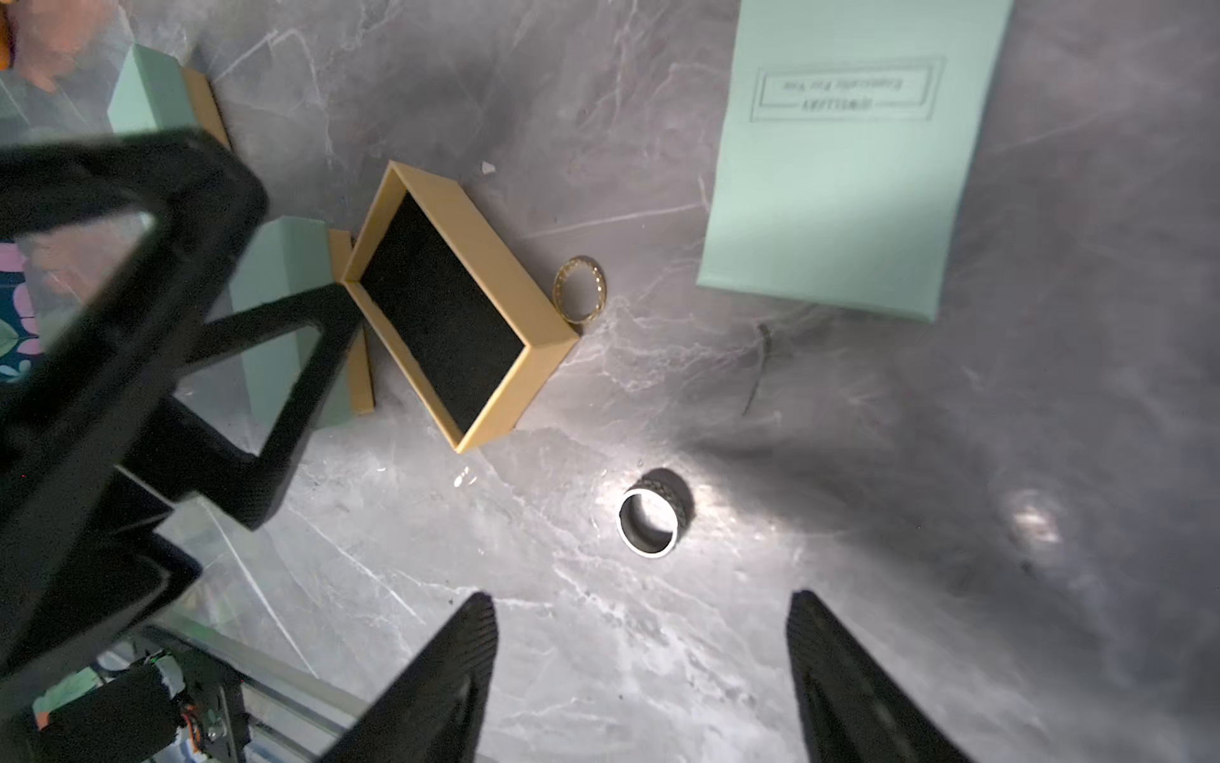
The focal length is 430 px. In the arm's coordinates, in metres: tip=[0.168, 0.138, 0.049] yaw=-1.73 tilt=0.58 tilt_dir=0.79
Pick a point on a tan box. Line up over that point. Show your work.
Tan box: at (476, 337)
Where the gripper would land: (696, 531)
Error right in the picture ≈ -0.068 m
Error up in the picture ≈ 0.055 m
Picture right, in the arm's axes = (cos(yaw), sin(yaw)) = (cos(-1.73), sin(-1.73)) = (-0.159, -0.987)
Picture up, in the arm's axes = (-sin(yaw), cos(yaw)) = (0.987, -0.159)
Move = error right × picture right + error up × picture up = -0.068 × (-0.159, -0.987) + 0.055 × (0.987, -0.159) = (0.065, 0.058) m
Goal = tip + move = (0.168, 0.138) + (0.065, 0.058) = (0.233, 0.196) m
Length of the move = √(0.065² + 0.058²) = 0.087 m
Already lined up (within 0.02 m)? 0.087 ≥ 0.02, so no
